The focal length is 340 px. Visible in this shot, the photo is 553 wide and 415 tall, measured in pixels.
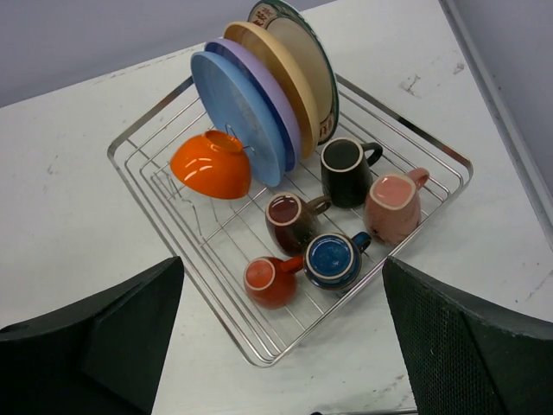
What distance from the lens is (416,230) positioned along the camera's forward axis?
399mm

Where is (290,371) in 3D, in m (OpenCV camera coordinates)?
(0.009, 0.196, 0.419)

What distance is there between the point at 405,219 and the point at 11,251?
0.690m

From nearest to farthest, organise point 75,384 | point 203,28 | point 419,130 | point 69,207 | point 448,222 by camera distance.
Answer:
1. point 75,384
2. point 419,130
3. point 448,222
4. point 69,207
5. point 203,28

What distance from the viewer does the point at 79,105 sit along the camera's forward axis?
2.449 feet

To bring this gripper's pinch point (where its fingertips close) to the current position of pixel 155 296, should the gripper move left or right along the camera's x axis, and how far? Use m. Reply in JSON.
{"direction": "left", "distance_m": 0.042}

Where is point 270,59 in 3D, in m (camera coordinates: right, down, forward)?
(-0.014, -0.172, 0.379)

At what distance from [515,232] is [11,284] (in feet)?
2.599

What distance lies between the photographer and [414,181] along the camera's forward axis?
390mm

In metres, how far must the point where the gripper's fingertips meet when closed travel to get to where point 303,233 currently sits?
0.254

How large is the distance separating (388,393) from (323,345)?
3.51 inches

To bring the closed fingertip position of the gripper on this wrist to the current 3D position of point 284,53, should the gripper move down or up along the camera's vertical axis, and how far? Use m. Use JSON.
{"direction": "up", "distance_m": 0.194}

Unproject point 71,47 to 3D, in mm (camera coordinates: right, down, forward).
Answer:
(-473, -369, 748)

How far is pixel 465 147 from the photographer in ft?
1.556

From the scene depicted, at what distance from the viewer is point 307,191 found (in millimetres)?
509

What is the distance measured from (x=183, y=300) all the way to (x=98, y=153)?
0.370 meters

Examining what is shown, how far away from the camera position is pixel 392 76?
553 mm

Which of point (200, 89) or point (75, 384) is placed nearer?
point (75, 384)

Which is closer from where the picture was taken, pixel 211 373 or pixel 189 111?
pixel 211 373

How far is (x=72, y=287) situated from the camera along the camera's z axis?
0.555 m

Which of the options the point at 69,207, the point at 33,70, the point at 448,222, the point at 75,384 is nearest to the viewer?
the point at 75,384

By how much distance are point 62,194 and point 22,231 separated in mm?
100

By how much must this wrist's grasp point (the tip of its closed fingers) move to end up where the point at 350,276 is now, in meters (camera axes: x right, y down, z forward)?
(0.072, 0.049, 0.210)

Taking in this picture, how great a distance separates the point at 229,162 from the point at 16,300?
0.463 meters

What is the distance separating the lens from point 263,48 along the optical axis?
379mm

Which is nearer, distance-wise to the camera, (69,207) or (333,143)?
(333,143)

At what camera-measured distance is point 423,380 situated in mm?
103
